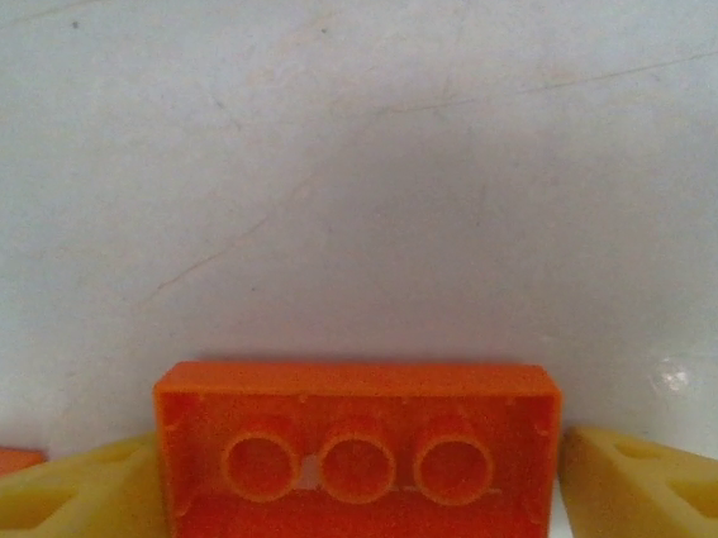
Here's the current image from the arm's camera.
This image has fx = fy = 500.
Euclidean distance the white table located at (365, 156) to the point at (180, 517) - 3 inches
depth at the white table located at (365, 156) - 3 inches
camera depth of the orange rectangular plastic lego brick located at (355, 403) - 3 inches
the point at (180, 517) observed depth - 3 inches
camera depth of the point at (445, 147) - 3 inches
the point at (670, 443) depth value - 4 inches
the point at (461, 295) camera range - 3 inches
